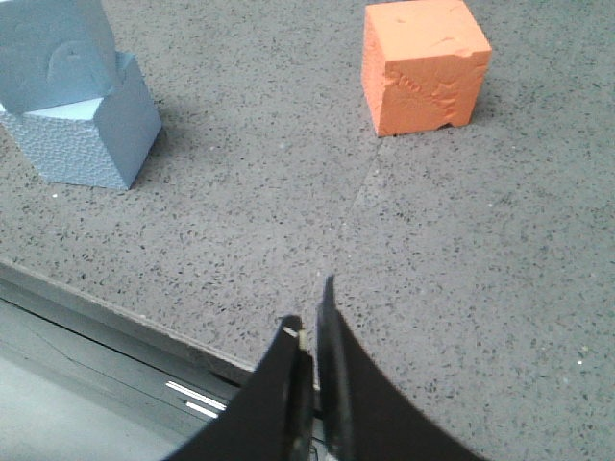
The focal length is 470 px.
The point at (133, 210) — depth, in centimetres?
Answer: The point at (133, 210) sits about 29 centimetres away.
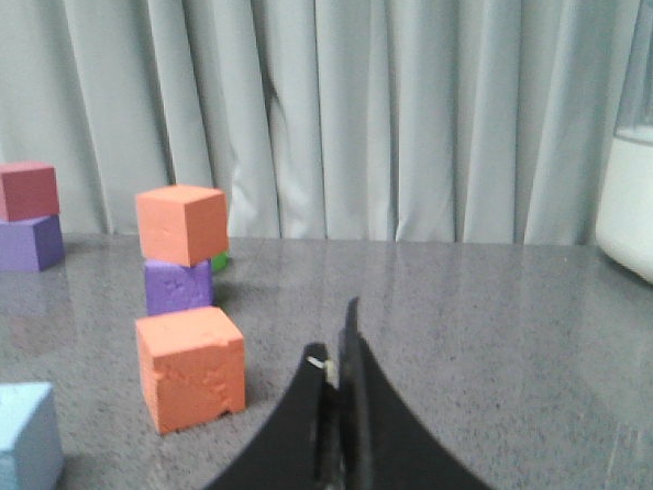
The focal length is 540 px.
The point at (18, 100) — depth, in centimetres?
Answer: The point at (18, 100) sits about 77 centimetres away.
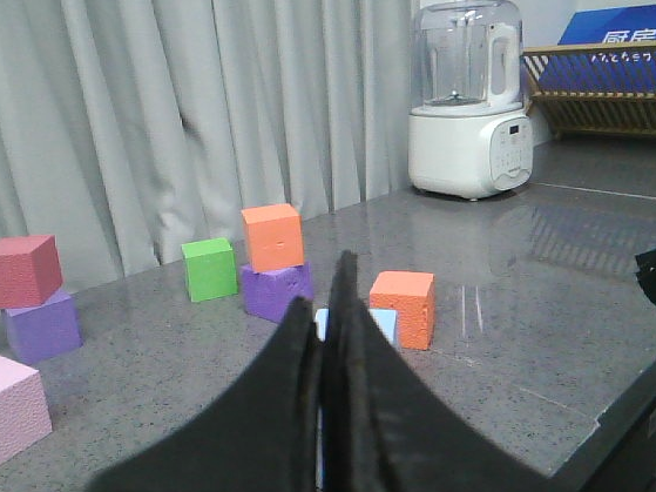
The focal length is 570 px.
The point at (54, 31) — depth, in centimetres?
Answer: The point at (54, 31) sits about 73 centimetres away.
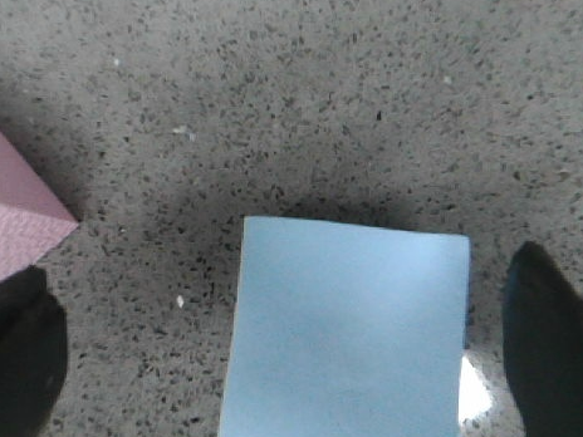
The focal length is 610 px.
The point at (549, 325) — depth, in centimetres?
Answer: The point at (549, 325) sits about 9 centimetres away.
